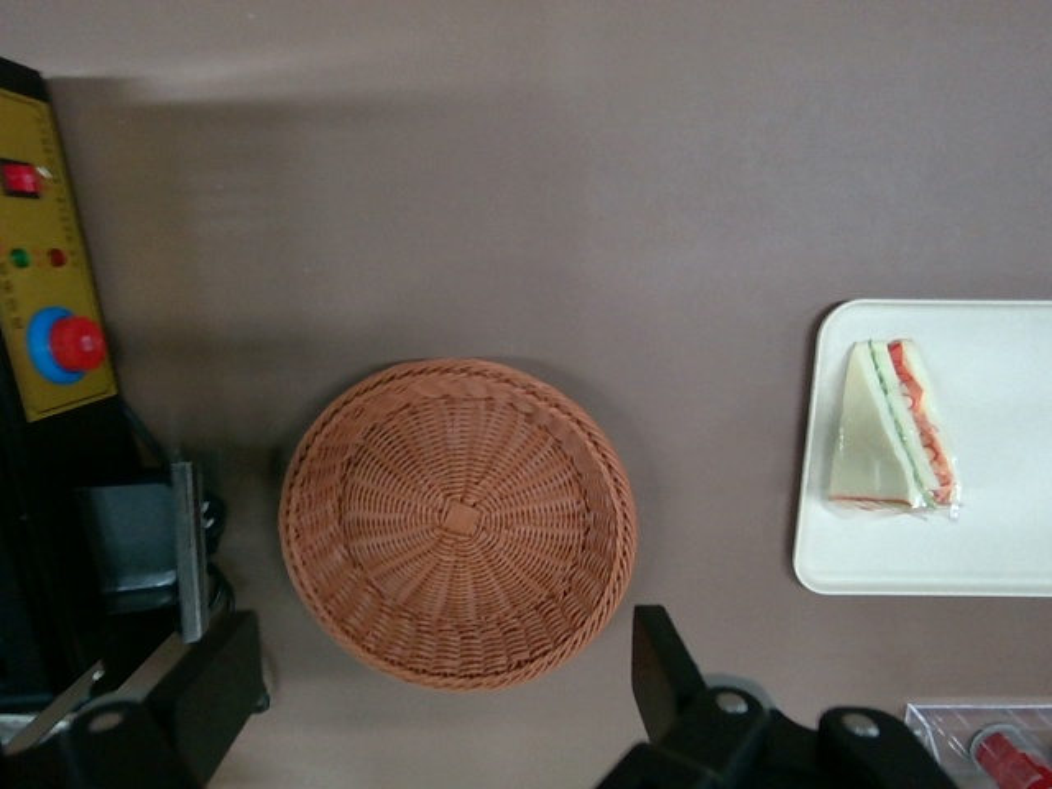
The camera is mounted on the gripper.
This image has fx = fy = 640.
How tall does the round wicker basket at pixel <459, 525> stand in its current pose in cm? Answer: 6 centimetres.
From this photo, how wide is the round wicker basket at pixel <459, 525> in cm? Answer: 29 centimetres.
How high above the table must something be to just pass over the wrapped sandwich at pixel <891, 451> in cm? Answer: 4 centimetres.
